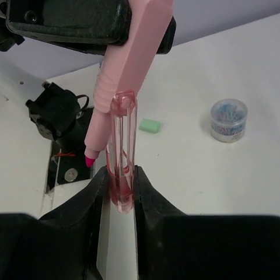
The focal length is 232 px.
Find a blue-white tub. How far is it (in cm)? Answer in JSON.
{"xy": [229, 119], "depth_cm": 38.5}
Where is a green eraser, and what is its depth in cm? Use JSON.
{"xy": [149, 125], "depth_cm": 47.2}
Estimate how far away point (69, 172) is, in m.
0.473
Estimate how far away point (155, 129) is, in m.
0.463
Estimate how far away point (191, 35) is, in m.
0.638
